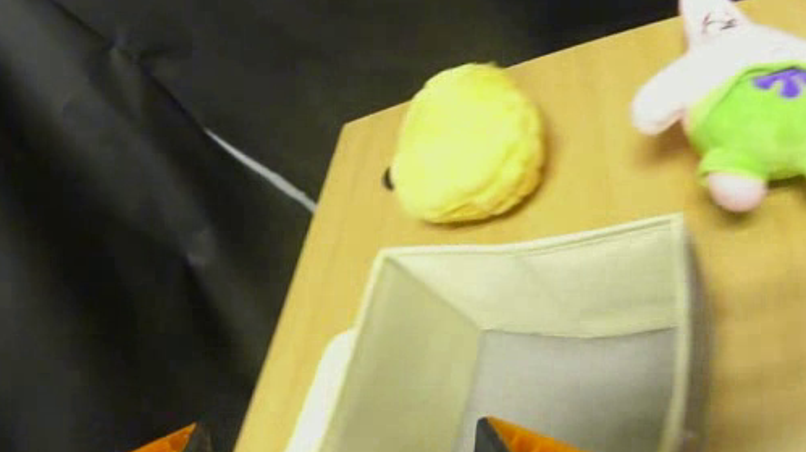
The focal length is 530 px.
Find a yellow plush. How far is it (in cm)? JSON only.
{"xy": [469, 157], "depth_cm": 44.9}
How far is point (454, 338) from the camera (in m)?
0.388
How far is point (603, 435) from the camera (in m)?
0.317
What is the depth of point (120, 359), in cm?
82.1
